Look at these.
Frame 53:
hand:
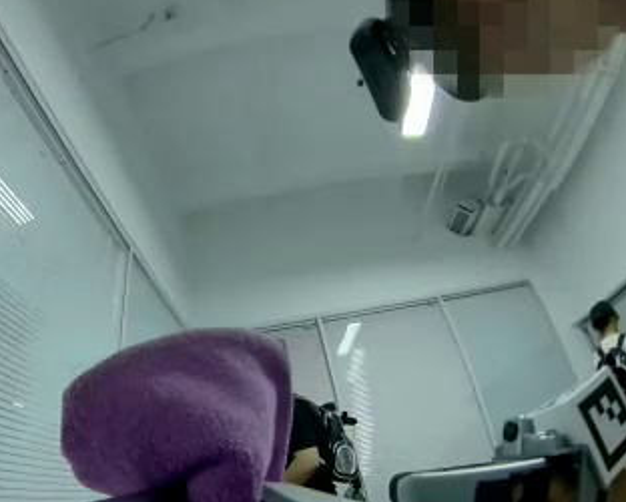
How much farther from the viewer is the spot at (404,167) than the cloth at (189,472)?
approx. 3.63 m
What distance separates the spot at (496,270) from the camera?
approx. 3.40 m
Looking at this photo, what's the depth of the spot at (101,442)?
approx. 0.07 m
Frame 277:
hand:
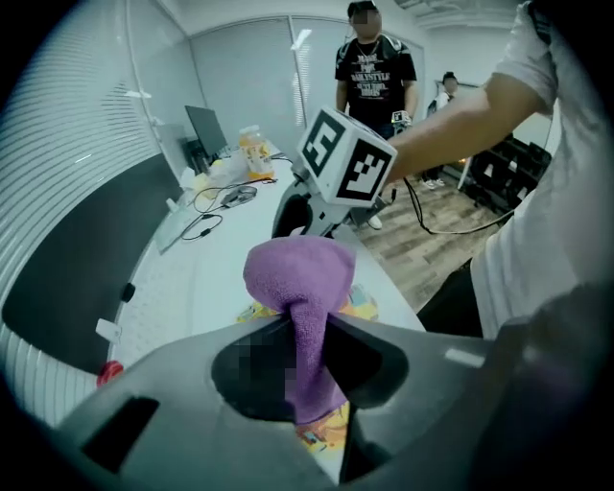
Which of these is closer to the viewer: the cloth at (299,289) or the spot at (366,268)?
the cloth at (299,289)
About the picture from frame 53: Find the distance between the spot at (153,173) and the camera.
approx. 2.51 m
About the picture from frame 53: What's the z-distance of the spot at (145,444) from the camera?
approx. 0.07 m
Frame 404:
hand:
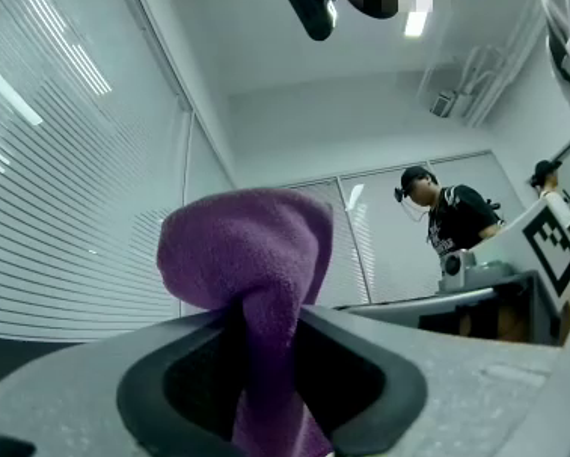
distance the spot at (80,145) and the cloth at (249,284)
approx. 0.71 m
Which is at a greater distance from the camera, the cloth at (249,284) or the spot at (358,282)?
the spot at (358,282)
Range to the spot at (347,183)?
approx. 2.59 m
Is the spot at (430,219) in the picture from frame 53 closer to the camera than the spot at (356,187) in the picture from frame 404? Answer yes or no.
no
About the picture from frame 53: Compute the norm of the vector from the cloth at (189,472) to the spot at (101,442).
approx. 0.03 m
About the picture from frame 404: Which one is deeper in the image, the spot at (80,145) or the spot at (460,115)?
the spot at (460,115)
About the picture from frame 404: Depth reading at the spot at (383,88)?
approx. 2.90 m
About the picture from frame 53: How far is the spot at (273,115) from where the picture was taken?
approx. 2.78 m
